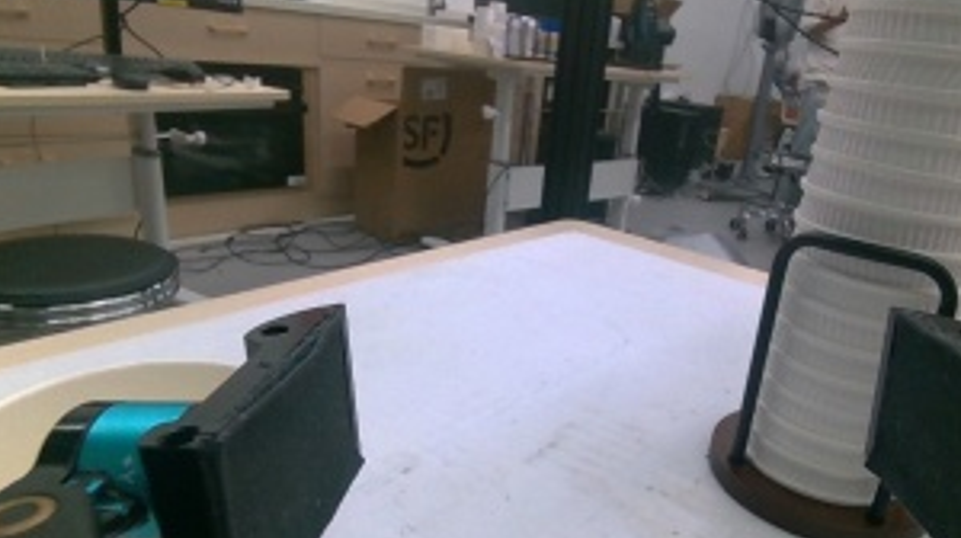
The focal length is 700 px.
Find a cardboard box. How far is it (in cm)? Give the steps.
Location: (421, 139)
Edge pixels: (413, 68), (413, 238)
Span in the image = 238 - 68 = 170 px
True span ≈ 61.4 cm
Depth = focal length · true span / span in the image = 700 · 61.4 / 170 = 252.8 cm
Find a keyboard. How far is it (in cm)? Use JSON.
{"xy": [11, 75], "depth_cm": 124.8}
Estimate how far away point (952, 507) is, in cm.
8.5
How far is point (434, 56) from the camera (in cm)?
239.5
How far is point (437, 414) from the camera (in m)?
0.366
